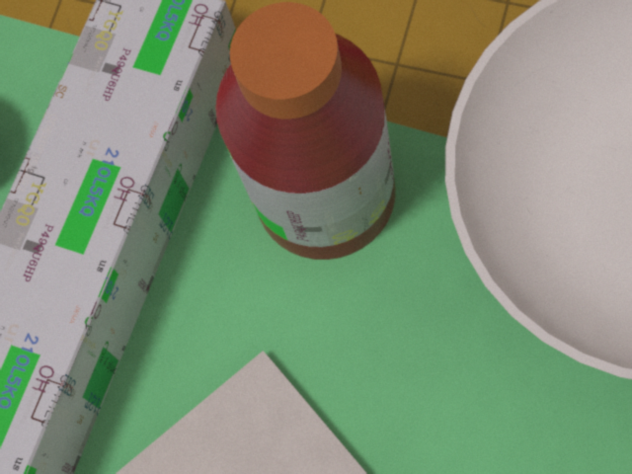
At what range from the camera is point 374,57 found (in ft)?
1.52

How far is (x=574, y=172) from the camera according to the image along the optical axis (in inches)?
17.09

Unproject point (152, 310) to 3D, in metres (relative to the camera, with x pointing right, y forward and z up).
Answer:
(-0.058, 0.439, -0.026)

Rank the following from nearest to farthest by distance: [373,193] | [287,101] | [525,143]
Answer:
1. [287,101]
2. [373,193]
3. [525,143]

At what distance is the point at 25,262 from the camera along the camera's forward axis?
405mm

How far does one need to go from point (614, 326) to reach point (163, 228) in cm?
15.8

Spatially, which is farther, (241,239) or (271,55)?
(241,239)

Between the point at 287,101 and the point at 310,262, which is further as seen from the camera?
the point at 310,262

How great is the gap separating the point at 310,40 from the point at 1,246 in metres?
0.13

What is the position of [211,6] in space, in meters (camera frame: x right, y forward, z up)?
(-0.036, 0.428, 0.080)

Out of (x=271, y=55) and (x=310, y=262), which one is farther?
(x=310, y=262)

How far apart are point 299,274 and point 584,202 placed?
0.10 metres

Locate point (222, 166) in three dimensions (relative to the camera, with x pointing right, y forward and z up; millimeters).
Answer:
(-34, 454, 26)

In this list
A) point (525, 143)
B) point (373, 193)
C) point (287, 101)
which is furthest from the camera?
point (525, 143)

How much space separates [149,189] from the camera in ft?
1.35

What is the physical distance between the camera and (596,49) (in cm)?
43.4

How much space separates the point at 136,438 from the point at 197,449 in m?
0.02

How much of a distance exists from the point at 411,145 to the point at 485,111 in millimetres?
38

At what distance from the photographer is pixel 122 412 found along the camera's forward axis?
1.405 ft

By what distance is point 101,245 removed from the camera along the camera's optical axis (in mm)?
404

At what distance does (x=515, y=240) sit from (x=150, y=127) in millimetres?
129

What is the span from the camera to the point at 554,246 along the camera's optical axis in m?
0.43

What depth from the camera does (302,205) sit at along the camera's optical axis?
0.39 m
